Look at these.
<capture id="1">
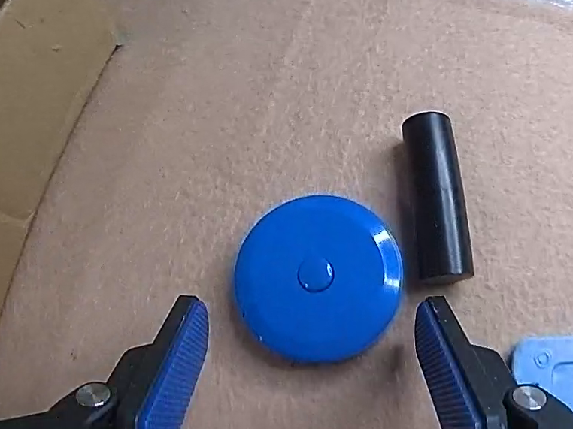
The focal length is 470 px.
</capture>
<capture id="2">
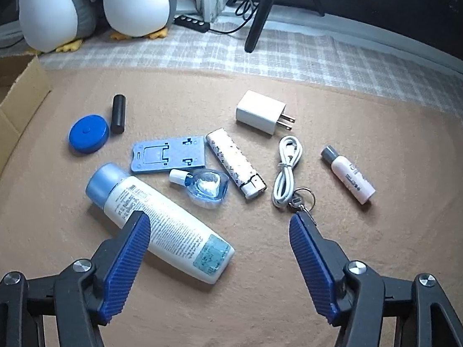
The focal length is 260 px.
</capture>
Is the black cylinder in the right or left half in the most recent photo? Left.
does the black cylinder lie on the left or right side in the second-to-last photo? Right.
